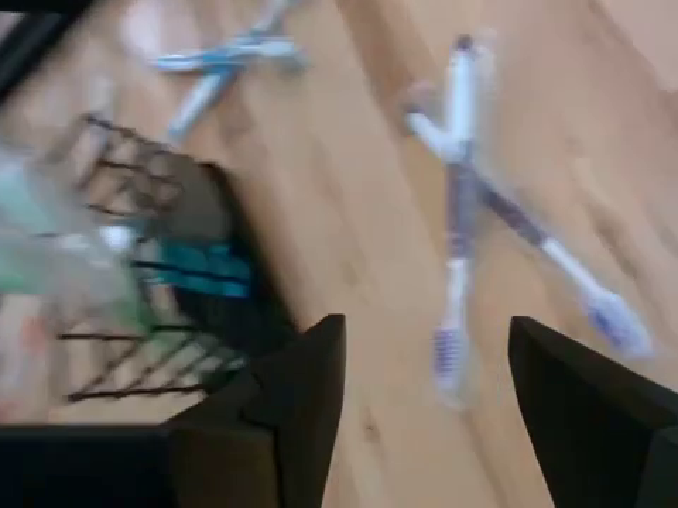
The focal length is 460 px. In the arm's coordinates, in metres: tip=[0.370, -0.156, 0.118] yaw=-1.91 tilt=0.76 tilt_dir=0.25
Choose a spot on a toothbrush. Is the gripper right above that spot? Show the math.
Toothbrush: at (615, 319)
Spot straight below the gripper: (532, 352)
Offset right in the image ≈ 0.038 m
Offset up in the image ≈ 0.012 m
Image right, in the arm's axes = (cos(yaw), sin(yaw)) = (cos(-1.91), sin(-1.91)) = (-0.333, -0.943)
Image up, in the arm's axes = (-sin(yaw), cos(yaw)) = (0.943, -0.333)
Move = offset right · image right + offset up · image up = 0.038 · (-0.333, -0.943) + 0.012 · (0.943, -0.333) = (-0.001, -0.040) m
New position = tip + move = (0.370, -0.156) + (-0.001, -0.040) = (0.369, -0.196) m
Length of the move = √((-0.001)² + (-0.040)²) = 0.040 m
Lined up (within 0.02 m)? 0.040 ≥ 0.02, so no
